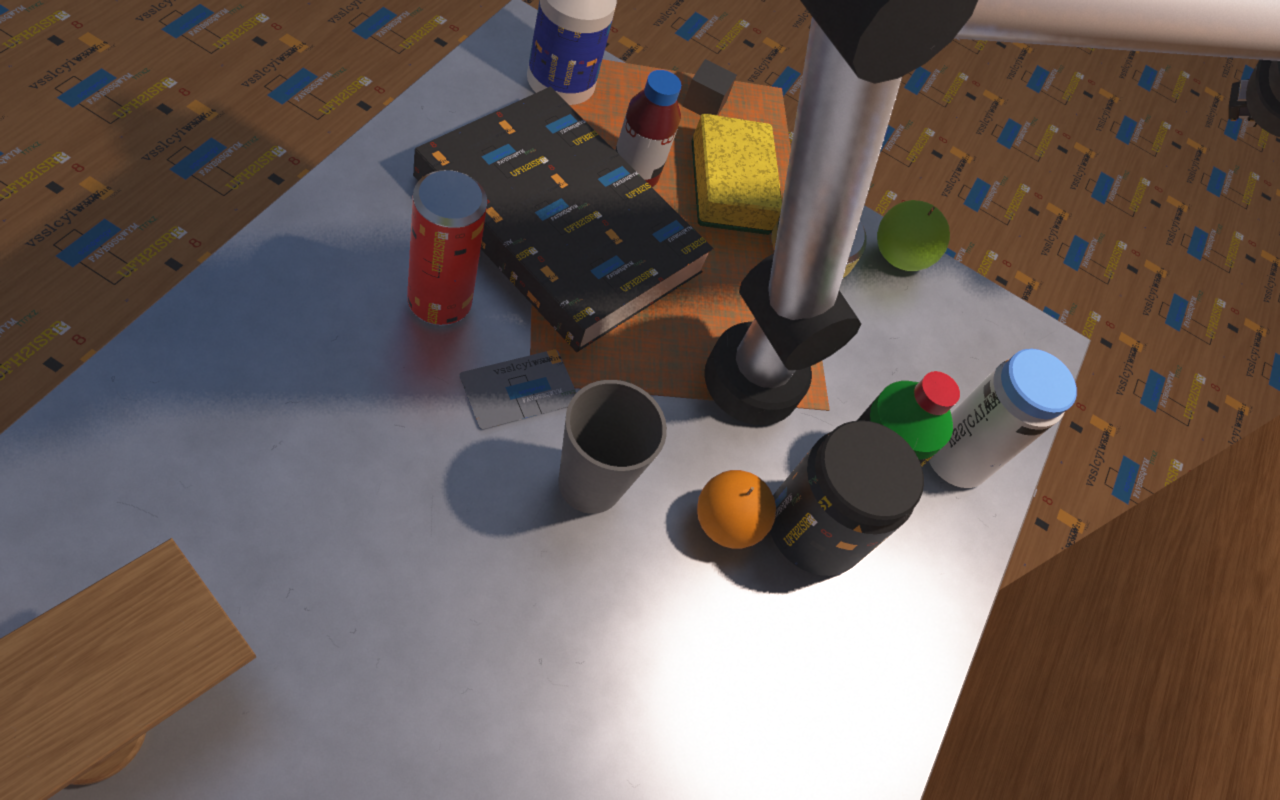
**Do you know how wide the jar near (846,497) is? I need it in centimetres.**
8.1 cm

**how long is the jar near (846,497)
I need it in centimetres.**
12.9 cm

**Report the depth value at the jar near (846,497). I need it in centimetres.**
69.2 cm

